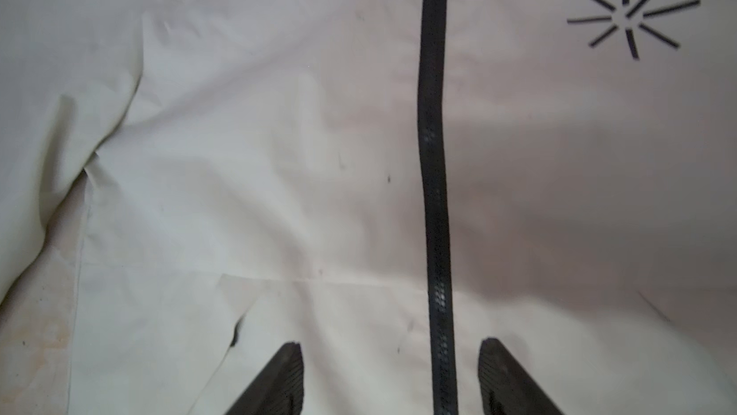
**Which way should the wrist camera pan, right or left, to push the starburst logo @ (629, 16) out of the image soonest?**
left

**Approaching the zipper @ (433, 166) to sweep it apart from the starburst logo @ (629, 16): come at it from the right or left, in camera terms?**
right

